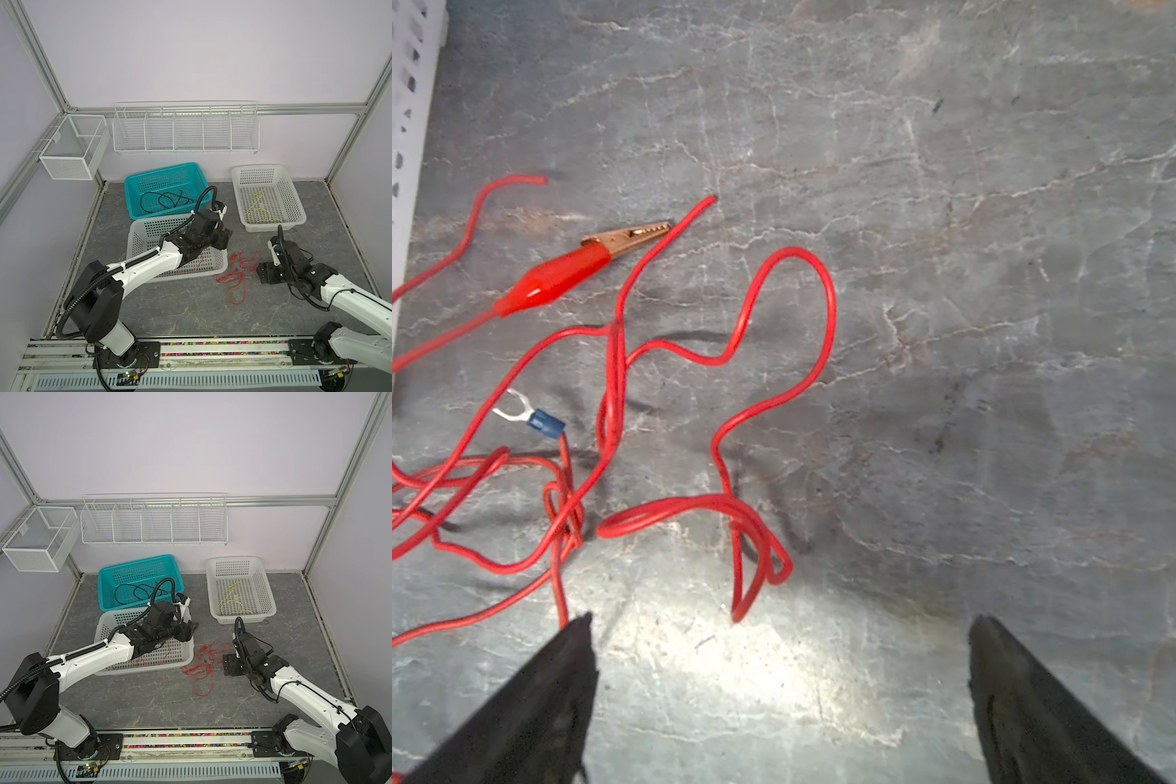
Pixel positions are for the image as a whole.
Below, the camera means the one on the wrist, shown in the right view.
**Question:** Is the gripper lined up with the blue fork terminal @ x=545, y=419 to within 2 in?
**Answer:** No

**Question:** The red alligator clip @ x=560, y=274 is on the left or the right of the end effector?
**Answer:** Left

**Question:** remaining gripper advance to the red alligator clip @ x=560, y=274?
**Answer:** Roughly 10.4 cm

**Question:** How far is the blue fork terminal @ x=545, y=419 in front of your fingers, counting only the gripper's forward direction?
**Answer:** Roughly 8.1 cm

